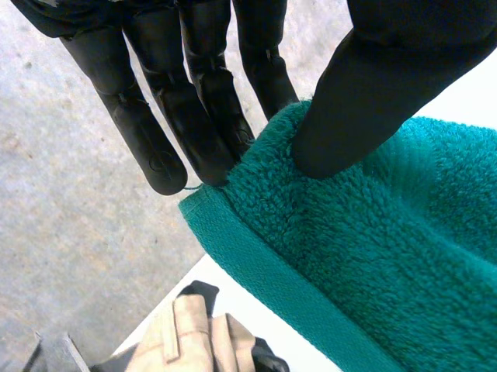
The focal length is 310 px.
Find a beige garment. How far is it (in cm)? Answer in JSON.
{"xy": [195, 341], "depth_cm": 26.6}
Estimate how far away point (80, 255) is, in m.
0.584
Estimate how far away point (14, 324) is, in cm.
54.9
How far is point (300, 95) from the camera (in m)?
0.750
